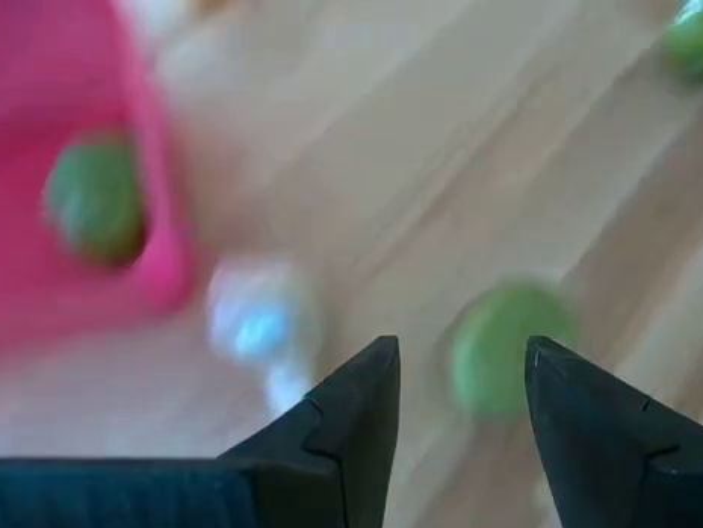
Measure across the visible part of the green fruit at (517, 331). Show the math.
Real size ≈ 5.8 cm
Edges: (459, 401), (551, 291)
Size in the image = √((551 − 459)² + (401 − 291)²) = 143 px
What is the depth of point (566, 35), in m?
0.271
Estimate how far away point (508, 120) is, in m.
0.251
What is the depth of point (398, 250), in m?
0.224
